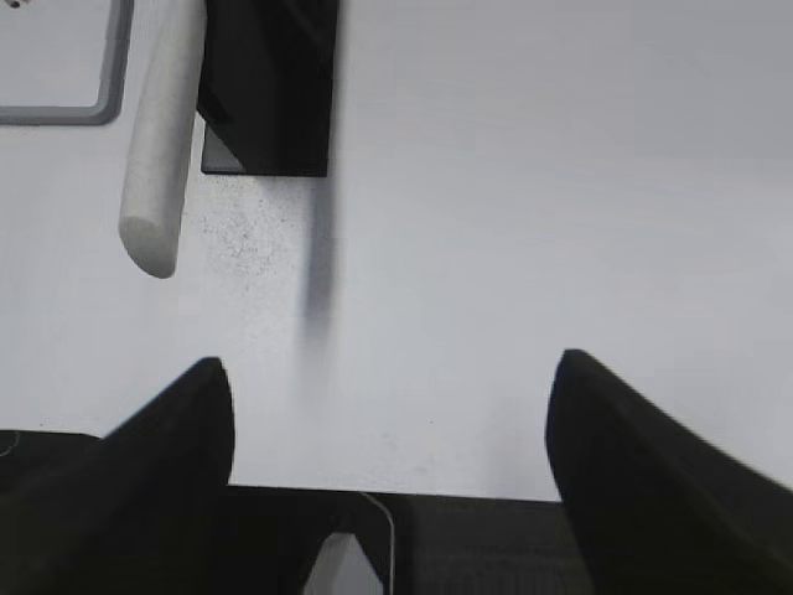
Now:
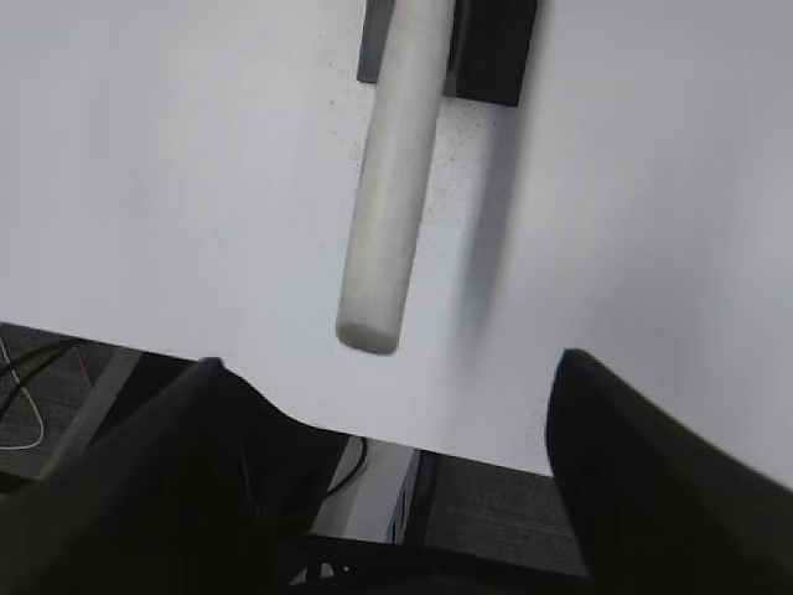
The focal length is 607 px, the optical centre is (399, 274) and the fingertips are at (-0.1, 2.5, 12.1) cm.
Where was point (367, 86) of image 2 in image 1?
[209, 174]
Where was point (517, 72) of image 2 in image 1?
[323, 151]
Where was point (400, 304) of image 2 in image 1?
[165, 202]
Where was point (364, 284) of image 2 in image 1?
[133, 187]
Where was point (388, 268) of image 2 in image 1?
[151, 172]
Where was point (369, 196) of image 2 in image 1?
[137, 127]
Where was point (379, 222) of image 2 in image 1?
[144, 139]
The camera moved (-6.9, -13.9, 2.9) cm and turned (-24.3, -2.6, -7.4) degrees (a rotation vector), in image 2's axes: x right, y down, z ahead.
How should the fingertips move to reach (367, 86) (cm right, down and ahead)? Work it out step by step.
Match in image 1: (209, 174)
Lens distortion: small
With the camera's turn undone = (209, 174) rotated by (24.3, 2.6, 7.4) degrees = (241, -154)
Disparity in y = -154 - 86 = -240 px
Pixels from centre = -154 - 274 = -428 px
Depth = (focal length * move down - pixels from centre * move ahead) / disparity = (607 * (-13.9) - (-428) * 2.9) / (-240) = (-8437.3 - (-1241.2)) / (-240) = -7196.1 / (-240) = 30.0 cm
Right of the camera = (x - centre x) * depth / focal length = (367 - 399) * 30.0 / 607 = -1.6 cm
Down from the camera = (y - centre y) * depth / focal length = (86 - 274) * 30.0 / 607 = -9.3 cm
Offset = (right, down, depth) - fingertips = (-1.6, -9.3, 30.0) - (-0.1, 2.5, 12.1) = (-1.5, -11.8, 17.9) cm
Between the fingers? no
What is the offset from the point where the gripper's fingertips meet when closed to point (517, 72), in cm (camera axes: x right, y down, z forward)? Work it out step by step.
Match in image 1: (323, 151)
Lens distortion: small
With the camera's turn undone = (323, 151) rotated by (24.3, 2.6, 7.4) degrees = (377, -171)
Disparity in y = -171 - 72 = -243 px
Pixels from centre = -171 - 274 = -445 px
Depth = (focal length * move down - pixels from centre * move ahead) / disparity = (607 * (-13.9) - (-445) * 2.9) / (-243) = (-8437.3 - (-1290.5)) / (-243) = -7146.8 / (-243) = 29.4 cm
Right of the camera = (x - centre x) * depth / focal length = (517 - 399) * 29.4 / 607 = 5.7 cm
Down from the camera = (y - centre y) * depth / focal length = (72 - 274) * 29.4 / 607 = -9.8 cm
Offset = (right, down, depth) - fingertips = (5.7, -9.8, 29.4) - (-0.1, 2.5, 12.1) = (5.8, -12.3, 17.3) cm
Between the fingers? no
